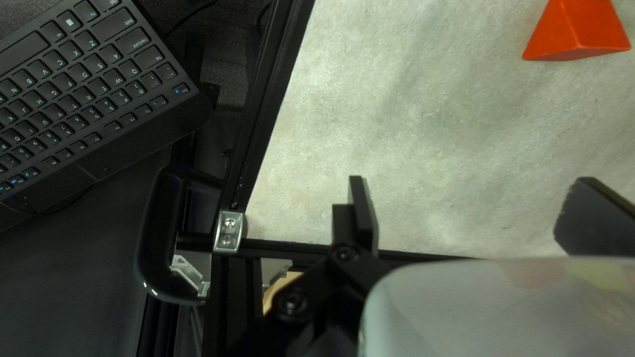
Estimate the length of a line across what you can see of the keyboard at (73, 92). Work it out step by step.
Real span ≈ 17.8 cm
Opposite edges: (35, 19), (114, 169)
Apparent span = sqrt((114 - 35)^2 + (169 - 19)^2) = 170 px
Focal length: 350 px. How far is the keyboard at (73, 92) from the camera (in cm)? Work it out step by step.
Distance = focal length * real span / apparent span = 350 * 17.8 / 170 = 36.6 cm
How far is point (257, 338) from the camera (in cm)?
9.0
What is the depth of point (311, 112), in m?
0.24
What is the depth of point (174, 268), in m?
0.28
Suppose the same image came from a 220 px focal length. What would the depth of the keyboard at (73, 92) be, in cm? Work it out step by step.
Distance = focal length * real span / apparent span = 220 * 17.8 / 170 = 23.0 cm
